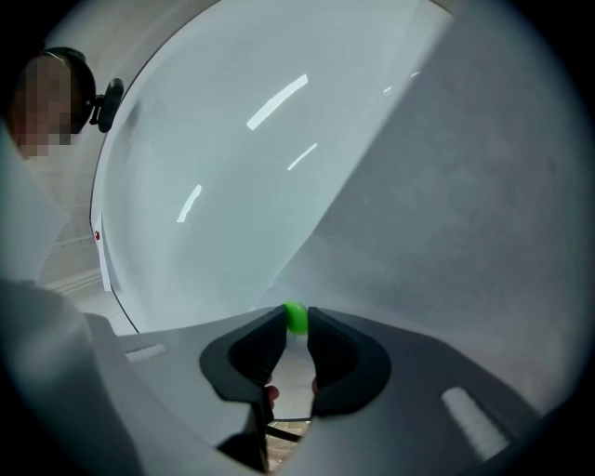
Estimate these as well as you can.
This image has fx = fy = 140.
Between the surface at (315, 227) and the surface at (221, 297), which is at greater depth?
the surface at (221, 297)
Measure how far the small green magnet at (295, 317) and the surface at (274, 138) are from each other.
144 millimeters
Depth of the small green magnet at (295, 317) from the viewer?
109 millimeters
Quick one: depth of the surface at (337, 191)?
93 millimeters
Calculate the distance from the surface at (370, 277) to the surface at (315, 227).
53 millimeters
Depth of the surface at (228, 204) from the viewer?
106 millimeters
Compute the depth of the surface at (370, 277) in camera coordinates.
90 millimeters
What's the z-distance of the surface at (249, 149) from the camera?
96 millimeters
